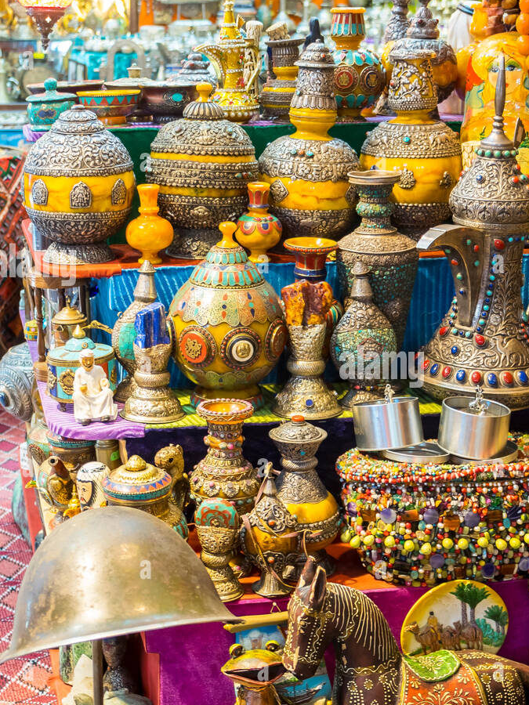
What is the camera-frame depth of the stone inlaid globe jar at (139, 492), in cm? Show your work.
Edges: (101, 485), (187, 524)
Real size across the line of sight ≈ 23.4 cm
Size in pixels = √((187 − 101)² + (524 − 485)²) = 94 px
Focal length ≈ 1340 px
Distance = focal length × real size ÷ size in pixels = 1340 × 23.4 ÷ 94 = 333.6 cm
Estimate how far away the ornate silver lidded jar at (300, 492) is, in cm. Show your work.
Edges: (292, 414), (314, 554)
Real size across the line of sight ≈ 37.6 cm
Size in pixels = √((314 − 292)² + (554 − 414)²) = 142 px
Distance = focal length × real size ÷ size in pixels = 1340 × 37.6 ÷ 142 = 354.8 cm
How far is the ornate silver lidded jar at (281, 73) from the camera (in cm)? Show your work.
Edges: (288, 36), (274, 119)
Real size across the line of sight ≈ 28.8 cm
Size in pixels = √((288 − 274)² + (119 − 36)²) = 84 px
Distance = focal length × real size ÷ size in pixels = 1340 × 28.8 ÷ 84 = 459.4 cm
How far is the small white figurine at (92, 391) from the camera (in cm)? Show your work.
Edges: (86, 348), (97, 421)
Real size across the line of sight ≈ 20.1 cm
Size in pixels = √((97 − 86)² + (421 − 348)²) = 74 px
Distance = focal length × real size ÷ size in pixels = 1340 × 20.1 ÷ 74 = 364.0 cm
